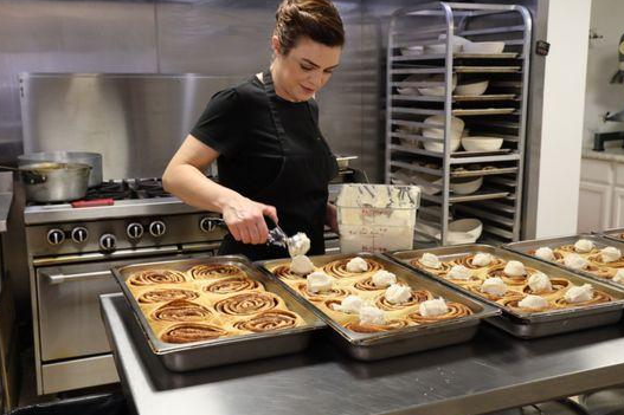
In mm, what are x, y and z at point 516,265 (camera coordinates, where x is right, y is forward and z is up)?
(533, 1671, -151)

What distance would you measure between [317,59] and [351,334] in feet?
2.97

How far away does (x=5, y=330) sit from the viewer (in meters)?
2.98

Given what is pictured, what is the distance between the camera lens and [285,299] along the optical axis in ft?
4.91

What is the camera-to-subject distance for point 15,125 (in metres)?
3.43

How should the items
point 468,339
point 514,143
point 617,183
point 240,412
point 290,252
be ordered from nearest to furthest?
point 240,412 < point 468,339 < point 290,252 < point 514,143 < point 617,183

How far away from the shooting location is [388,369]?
126 cm

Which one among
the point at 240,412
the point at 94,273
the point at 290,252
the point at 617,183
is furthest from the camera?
the point at 617,183

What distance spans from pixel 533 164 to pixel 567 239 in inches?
68.0

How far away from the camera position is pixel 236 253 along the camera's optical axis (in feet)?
6.88

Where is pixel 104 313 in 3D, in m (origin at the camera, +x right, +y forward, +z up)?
(-0.49, 1.56, -0.25)

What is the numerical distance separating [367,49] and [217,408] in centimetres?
335

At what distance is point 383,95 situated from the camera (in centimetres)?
422

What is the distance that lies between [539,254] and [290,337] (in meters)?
0.88

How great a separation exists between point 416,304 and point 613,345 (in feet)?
1.40

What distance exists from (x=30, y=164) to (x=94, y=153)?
1.42ft

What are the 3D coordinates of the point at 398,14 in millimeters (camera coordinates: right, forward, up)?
(519, 3842, 1158)

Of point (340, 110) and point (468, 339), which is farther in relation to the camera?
point (340, 110)

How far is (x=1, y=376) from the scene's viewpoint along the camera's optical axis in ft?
9.18

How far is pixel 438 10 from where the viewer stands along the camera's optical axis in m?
3.43

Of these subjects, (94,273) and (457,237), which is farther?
(457,237)

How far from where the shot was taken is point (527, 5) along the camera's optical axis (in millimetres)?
3584

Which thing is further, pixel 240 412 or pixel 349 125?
pixel 349 125
